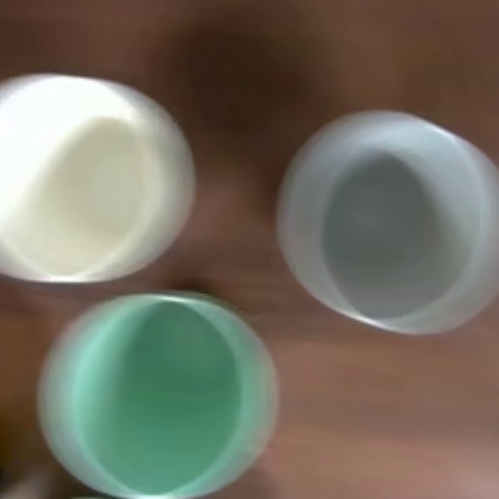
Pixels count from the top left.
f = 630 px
Prompt: What distance separates the green cup at (156, 384) from the camera, in m?
Response: Roughly 0.311 m from the viewpoint.

Prompt: open gripper how much for the green cup at (156, 384), in m?
Response: That'd be about 0.119 m.

